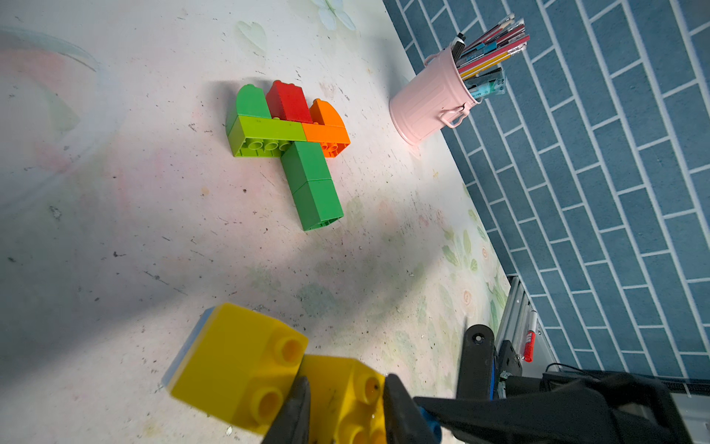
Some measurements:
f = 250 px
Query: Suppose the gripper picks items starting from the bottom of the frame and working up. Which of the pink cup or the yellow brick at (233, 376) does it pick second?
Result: The pink cup
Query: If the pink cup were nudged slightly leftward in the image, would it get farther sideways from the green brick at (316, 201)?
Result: No
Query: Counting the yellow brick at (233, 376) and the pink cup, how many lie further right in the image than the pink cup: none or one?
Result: None
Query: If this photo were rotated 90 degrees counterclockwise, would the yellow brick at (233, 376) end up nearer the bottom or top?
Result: Bottom
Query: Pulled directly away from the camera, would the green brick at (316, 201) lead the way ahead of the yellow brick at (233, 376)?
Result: Yes
